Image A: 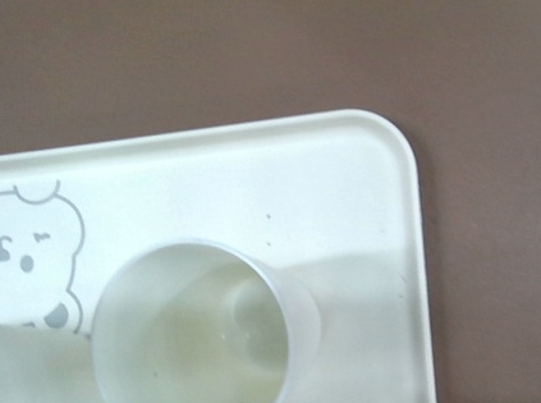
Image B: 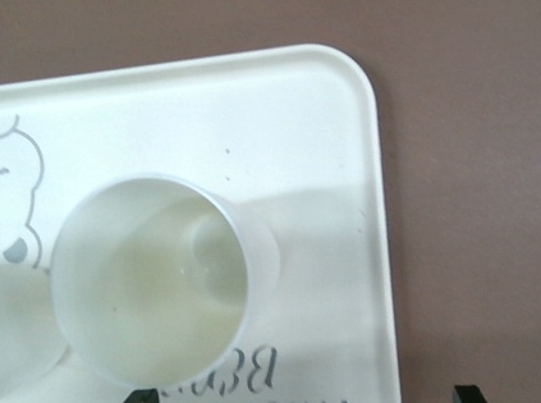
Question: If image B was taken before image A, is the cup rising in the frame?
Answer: no

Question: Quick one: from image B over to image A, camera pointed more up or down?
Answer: up

